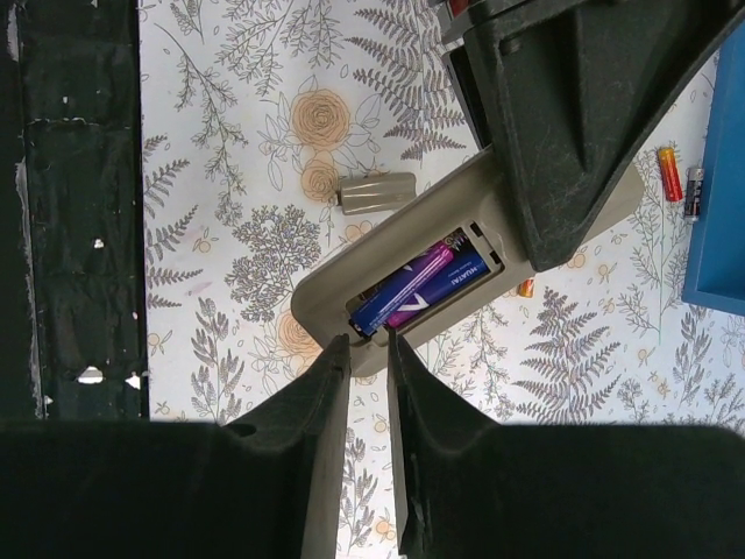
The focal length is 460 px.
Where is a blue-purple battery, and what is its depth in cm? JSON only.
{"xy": [469, 264], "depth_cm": 16.4}
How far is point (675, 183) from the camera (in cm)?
35.9
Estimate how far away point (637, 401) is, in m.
0.400
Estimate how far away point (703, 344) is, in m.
0.404
